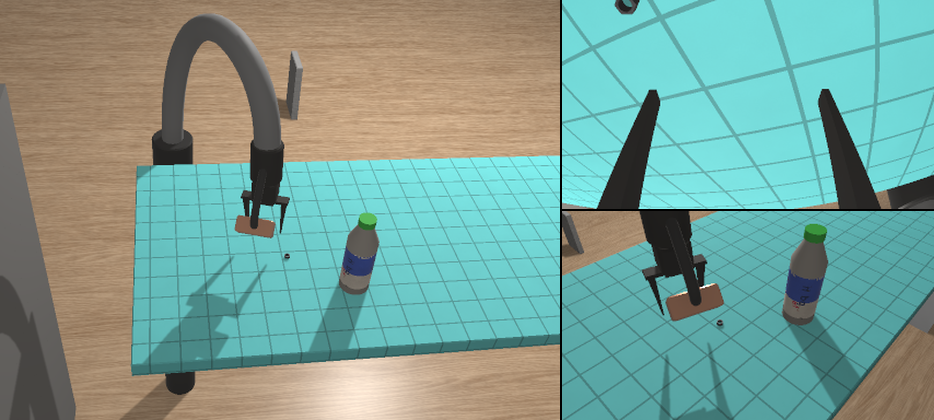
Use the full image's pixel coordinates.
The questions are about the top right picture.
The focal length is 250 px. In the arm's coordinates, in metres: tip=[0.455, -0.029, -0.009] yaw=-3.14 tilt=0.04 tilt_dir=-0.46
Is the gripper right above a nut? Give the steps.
Nut: pixel (623, 6)
Spot straight below the gripper: (742, 40)
Offset right in the picture ≈ -0.054 m
Offset up in the picture ≈ 0.020 m
Picture right, in the arm's axes = (cos(yaw), sin(yaw)) = (cos(-3.14), sin(-3.14)) = (-1.000, -0.002)
Picture up, in the arm's axes = (-sin(yaw), cos(yaw)) = (0.002, -1.000)
Move = offset right · picture right + offset up · picture up = -0.054 · (-1.000, -0.002) + 0.020 · (0.002, -1.000) = (0.054, -0.020) m
Goal = tip + move = (0.455, -0.029) + (0.054, -0.020) = (0.509, -0.049) m
Length of the move = √(0.054² + (-0.020)²) = 0.058 m
Lined up (within 0.02 m)? 0.058 ≥ 0.02, so no
